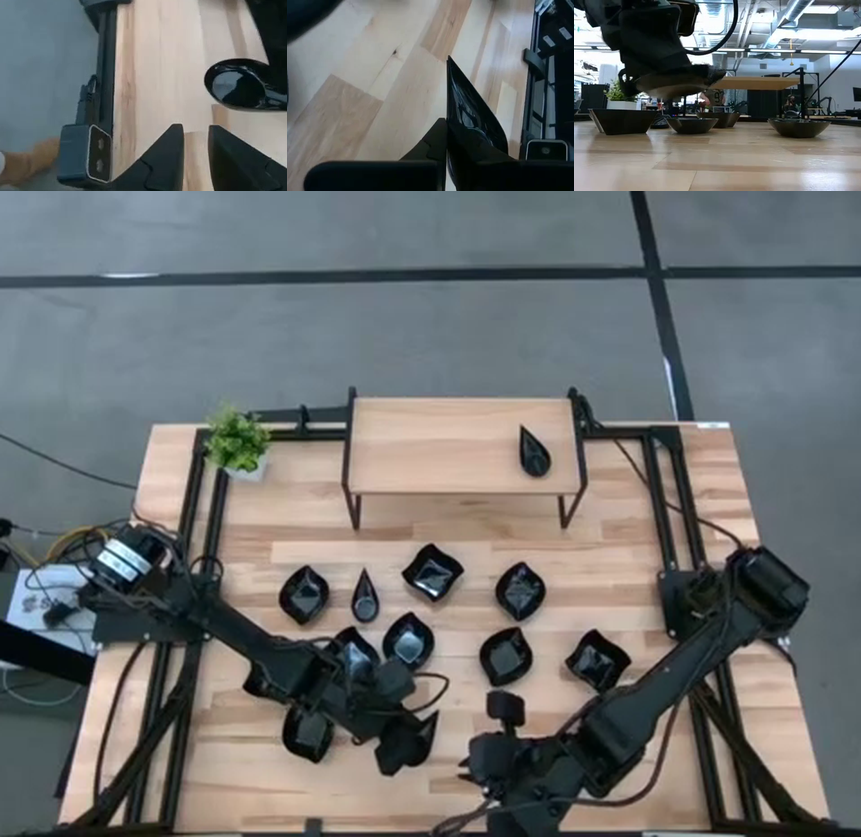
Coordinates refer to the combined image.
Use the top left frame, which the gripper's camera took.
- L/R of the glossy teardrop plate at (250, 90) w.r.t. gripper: right
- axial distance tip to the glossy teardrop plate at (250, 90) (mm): 112
